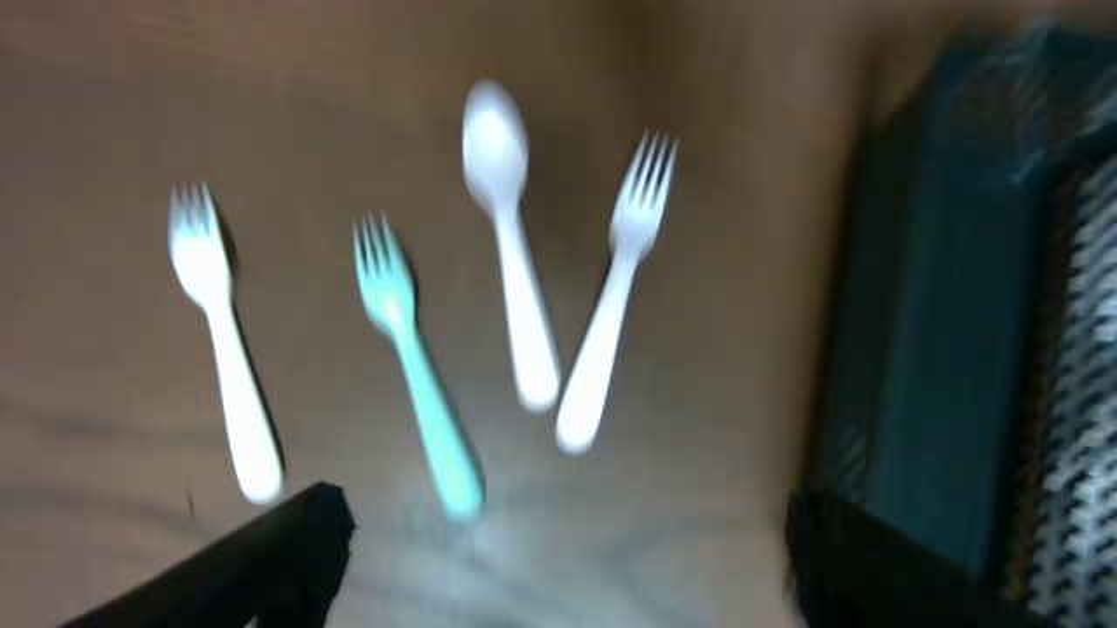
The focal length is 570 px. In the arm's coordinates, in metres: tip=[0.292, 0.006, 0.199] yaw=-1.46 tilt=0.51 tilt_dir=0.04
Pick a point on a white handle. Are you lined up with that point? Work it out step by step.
White handle: pixel (587, 386)
Spot straight below the gripper: (545, 398)
Error right in the image ≈ 0.022 m
Error up in the image ≈ 0.007 m
Image right, in the arm's axes = (cos(yaw), sin(yaw)) = (cos(-1.46), sin(-1.46)) = (0.111, -0.994)
Image up, in the arm's axes = (-sin(yaw), cos(yaw)) = (0.994, 0.111)
Move = error right × image right + error up × image up = 0.022 × (0.111, -0.994) + 0.007 × (0.994, 0.111) = (0.009, -0.021) m
Target = tip + move = (0.292, 0.006) + (0.009, -0.021) = (0.301, -0.015) m
Distance to move = √(0.009² + (-0.021)²) = 0.023 m
Lined up (within 0.02 m)? 0.023 ≥ 0.02, so no
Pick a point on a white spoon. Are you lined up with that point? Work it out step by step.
White spoon: pixel (494, 136)
Spot straight below the gripper: (545, 398)
Error right in the image ≈ -0.029 m
Error up in the image ≈ 0.138 m
Image right, in the arm's axes = (cos(yaw), sin(yaw)) = (cos(-1.46), sin(-1.46)) = (0.111, -0.994)
Image up, in the arm's axes = (-sin(yaw), cos(yaw)) = (0.994, 0.111)
Move = error right × image right + error up × image up = -0.029 × (0.111, -0.994) + 0.138 × (0.994, 0.111) = (0.134, 0.044) m
Target = tip + move = (0.292, 0.006) + (0.134, 0.044) = (0.426, 0.050) m
Distance to move = √(0.134² + 0.044²) = 0.141 m
Lined up (within 0.02 m)? 0.141 ≥ 0.02, so no
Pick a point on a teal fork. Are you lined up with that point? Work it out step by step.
Teal fork: pixel (381, 264)
Spot straight below the gripper: (545, 398)
Error right in the image ≈ -0.086 m
Error up in the image ≈ 0.069 m
Image right, in the arm's axes = (cos(yaw), sin(yaw)) = (cos(-1.46), sin(-1.46)) = (0.111, -0.994)
Image up, in the arm's axes = (-sin(yaw), cos(yaw)) = (0.994, 0.111)
Move = error right × image right + error up × image up = -0.086 × (0.111, -0.994) + 0.069 × (0.994, 0.111) = (0.059, 0.093) m
Target = tip + move = (0.292, 0.006) + (0.059, 0.093) = (0.351, 0.099) m
Distance to move = √(0.059² + 0.093²) = 0.110 m
Lined up (within 0.02 m)? 0.110 ≥ 0.02, so no
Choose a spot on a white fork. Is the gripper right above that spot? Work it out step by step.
White fork: pixel (641, 199)
Spot straight below the gripper: (545, 398)
Error right in the image ≈ 0.050 m
Error up in the image ≈ 0.106 m
Image right, in the arm's axes = (cos(yaw), sin(yaw)) = (cos(-1.46), sin(-1.46)) = (0.111, -0.994)
Image up, in the arm's axes = (-sin(yaw), cos(yaw)) = (0.994, 0.111)
Move = error right × image right + error up × image up = 0.050 × (0.111, -0.994) + 0.106 × (0.994, 0.111) = (0.111, -0.038) m
Target = tip + move = (0.292, 0.006) + (0.111, -0.038) = (0.403, -0.032) m
Distance to move = √(0.111² + (-0.038)²) = 0.117 m
Lined up (within 0.02 m)? 0.117 ≥ 0.02, so no
